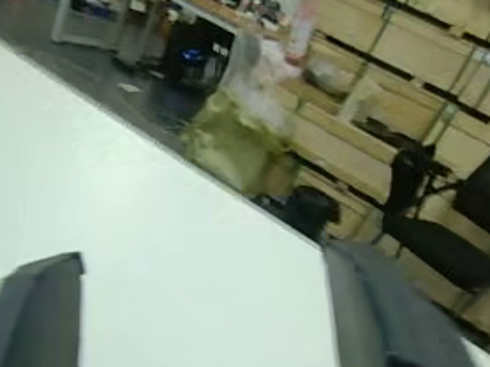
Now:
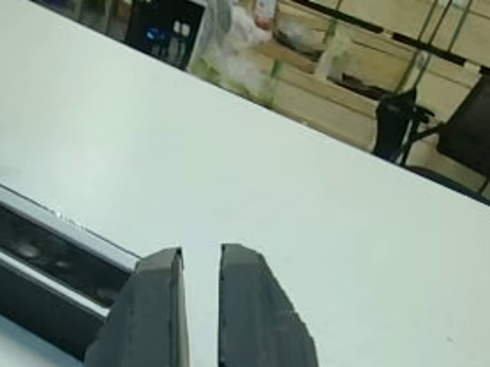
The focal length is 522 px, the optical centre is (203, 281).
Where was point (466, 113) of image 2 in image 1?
[486, 173]
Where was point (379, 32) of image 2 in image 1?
[409, 80]
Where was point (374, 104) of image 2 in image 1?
[393, 153]
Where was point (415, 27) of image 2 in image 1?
[446, 78]
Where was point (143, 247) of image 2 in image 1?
out of view
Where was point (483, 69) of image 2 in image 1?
out of view
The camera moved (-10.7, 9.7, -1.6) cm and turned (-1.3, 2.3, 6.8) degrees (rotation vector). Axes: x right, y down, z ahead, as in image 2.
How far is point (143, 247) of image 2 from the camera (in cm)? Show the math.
In image 1: out of view, so can't triangulate
Depth by eye ≈ 27.4 cm
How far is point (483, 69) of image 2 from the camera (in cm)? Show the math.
In image 1: out of view, so can't triangulate
Depth by eye ≈ 280.2 cm
